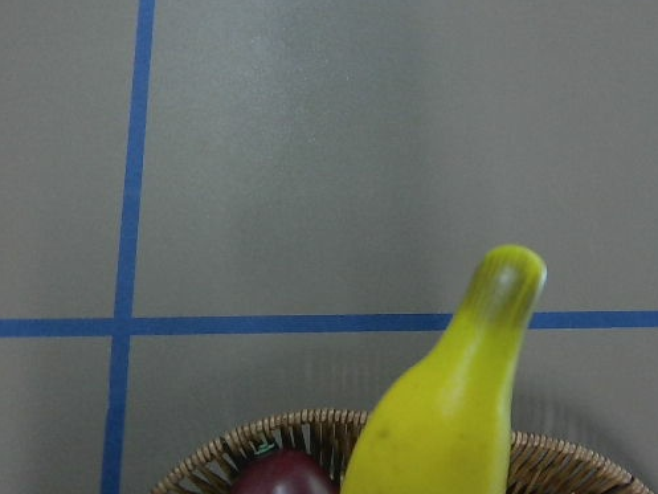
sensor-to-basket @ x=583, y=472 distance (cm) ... 30.9
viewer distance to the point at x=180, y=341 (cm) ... 35.5
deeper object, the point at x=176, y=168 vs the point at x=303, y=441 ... point at x=176, y=168
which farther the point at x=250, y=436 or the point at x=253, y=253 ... point at x=253, y=253
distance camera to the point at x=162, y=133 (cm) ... 37.8
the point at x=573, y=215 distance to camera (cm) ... 38.0
